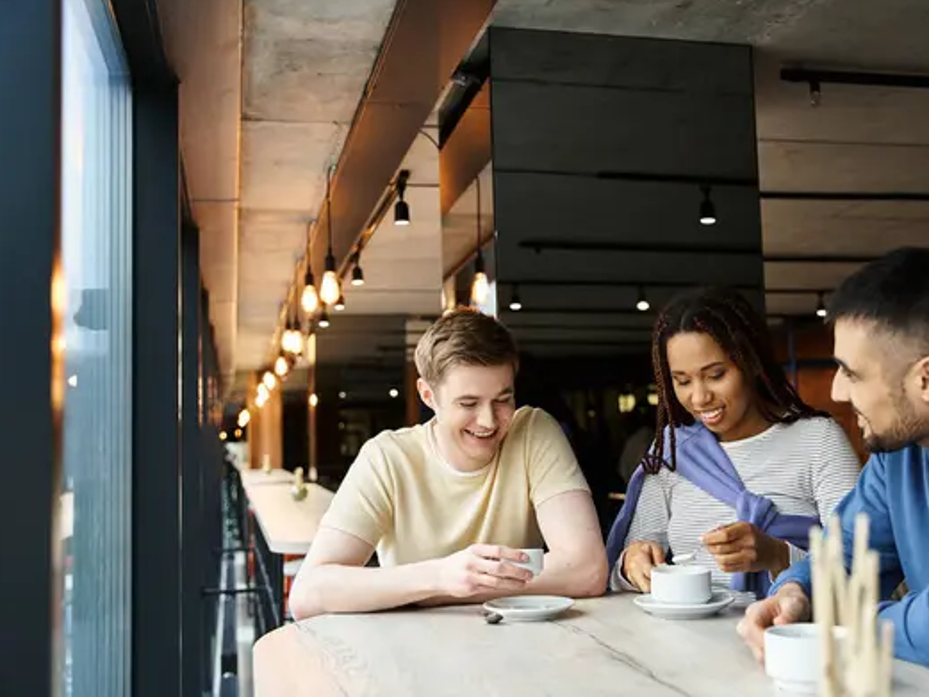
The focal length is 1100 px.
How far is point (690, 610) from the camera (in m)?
1.912
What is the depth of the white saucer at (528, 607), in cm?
199.7
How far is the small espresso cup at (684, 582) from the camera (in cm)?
193.0
